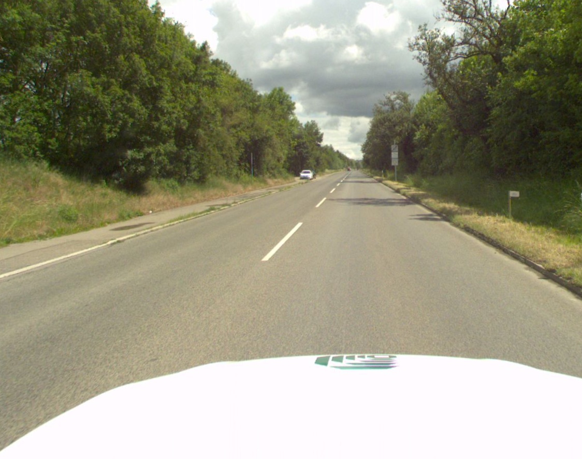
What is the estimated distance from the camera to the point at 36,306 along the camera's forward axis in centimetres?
672

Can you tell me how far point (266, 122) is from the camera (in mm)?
42782

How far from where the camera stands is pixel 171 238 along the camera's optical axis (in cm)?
1289

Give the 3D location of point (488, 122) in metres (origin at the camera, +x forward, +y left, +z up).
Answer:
(21.93, -9.18, 4.86)

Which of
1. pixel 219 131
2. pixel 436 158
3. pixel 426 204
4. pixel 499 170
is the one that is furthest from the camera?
pixel 436 158

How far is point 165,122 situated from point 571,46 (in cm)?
1723

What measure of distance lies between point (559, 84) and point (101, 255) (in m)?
14.4

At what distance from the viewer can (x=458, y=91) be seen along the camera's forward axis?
22928 millimetres

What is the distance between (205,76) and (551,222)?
72.3 ft

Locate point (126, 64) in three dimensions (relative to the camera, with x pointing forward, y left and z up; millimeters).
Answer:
(20576, 6557, 6648)

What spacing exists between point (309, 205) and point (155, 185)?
9.12 m

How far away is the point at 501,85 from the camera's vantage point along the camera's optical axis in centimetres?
2047

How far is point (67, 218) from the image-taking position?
15687mm

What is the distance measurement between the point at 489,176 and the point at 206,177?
18472mm

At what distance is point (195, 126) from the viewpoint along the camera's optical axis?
31668 mm

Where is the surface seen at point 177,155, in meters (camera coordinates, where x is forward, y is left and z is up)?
(28.35, 6.10, 4.14)

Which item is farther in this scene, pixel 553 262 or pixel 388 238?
pixel 388 238

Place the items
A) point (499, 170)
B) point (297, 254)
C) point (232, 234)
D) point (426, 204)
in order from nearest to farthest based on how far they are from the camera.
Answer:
point (297, 254) < point (232, 234) < point (426, 204) < point (499, 170)

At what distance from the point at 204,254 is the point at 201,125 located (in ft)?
73.8

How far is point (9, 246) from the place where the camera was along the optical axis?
12378mm

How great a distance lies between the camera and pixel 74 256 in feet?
35.9

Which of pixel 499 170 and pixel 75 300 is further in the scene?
pixel 499 170

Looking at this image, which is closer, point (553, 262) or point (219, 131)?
point (553, 262)
